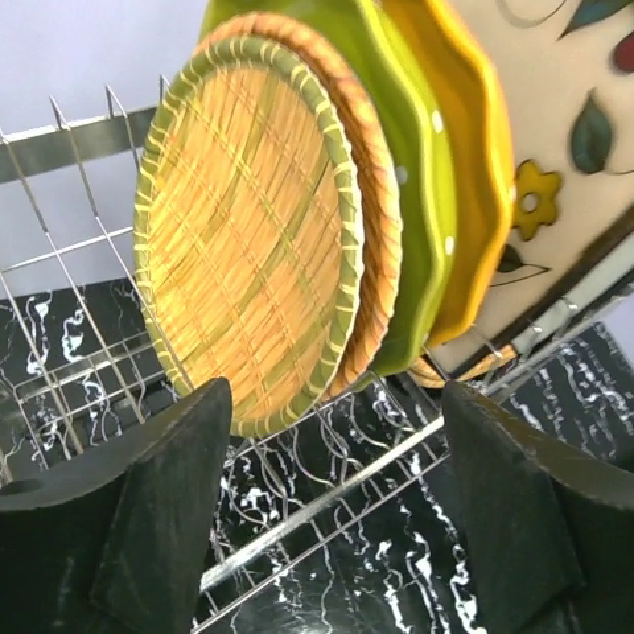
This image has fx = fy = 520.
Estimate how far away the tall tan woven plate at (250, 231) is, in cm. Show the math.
Actual span ≈ 17.0 cm
Opposite edges: (248, 37), (248, 436)
Apparent span = 436 - 37 = 399 px
Distance = focal length × actual span / apparent span = 520 × 17.0 / 399 = 22.2 cm
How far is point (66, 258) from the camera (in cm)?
59.5
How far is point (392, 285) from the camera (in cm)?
18.9
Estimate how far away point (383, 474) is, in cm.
60.0
